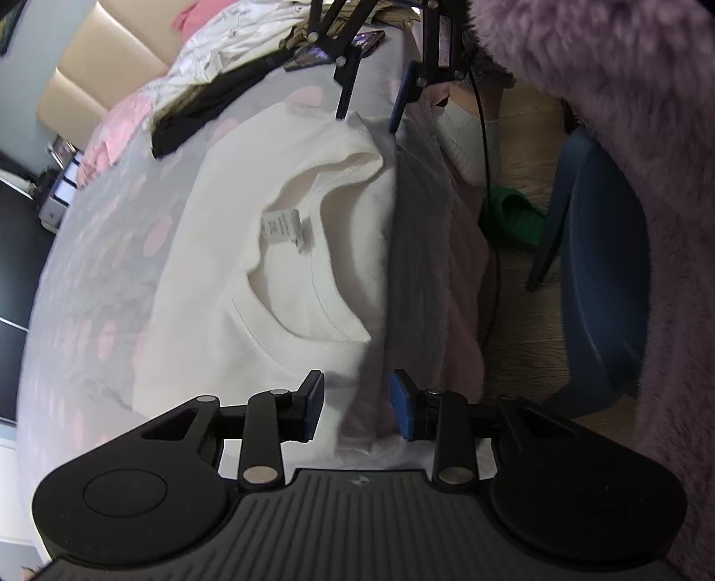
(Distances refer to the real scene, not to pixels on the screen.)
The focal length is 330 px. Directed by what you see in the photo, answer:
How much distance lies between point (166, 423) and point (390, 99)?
35.1 centimetres

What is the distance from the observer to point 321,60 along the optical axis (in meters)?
0.380

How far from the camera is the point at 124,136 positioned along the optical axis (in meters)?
0.853

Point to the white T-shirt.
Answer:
[250,286]

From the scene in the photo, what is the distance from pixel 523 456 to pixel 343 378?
0.351ft

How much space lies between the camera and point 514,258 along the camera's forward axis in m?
0.690

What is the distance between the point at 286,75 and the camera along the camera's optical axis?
419mm

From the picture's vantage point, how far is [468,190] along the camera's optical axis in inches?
18.18

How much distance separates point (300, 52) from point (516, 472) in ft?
1.923

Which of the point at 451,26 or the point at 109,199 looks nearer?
the point at 451,26

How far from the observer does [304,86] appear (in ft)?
1.241

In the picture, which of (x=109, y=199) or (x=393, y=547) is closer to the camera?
(x=393, y=547)

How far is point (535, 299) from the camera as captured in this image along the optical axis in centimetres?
64.0

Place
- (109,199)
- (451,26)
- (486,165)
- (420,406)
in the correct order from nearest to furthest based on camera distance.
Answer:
(420,406) → (451,26) → (486,165) → (109,199)

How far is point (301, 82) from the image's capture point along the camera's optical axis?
38.7 centimetres

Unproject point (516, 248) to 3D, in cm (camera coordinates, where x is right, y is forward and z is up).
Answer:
(35.6, 69.2, 11.5)

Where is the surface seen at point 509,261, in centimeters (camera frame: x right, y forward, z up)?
(33.7, 69.3, 8.3)

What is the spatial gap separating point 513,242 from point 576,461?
698mm
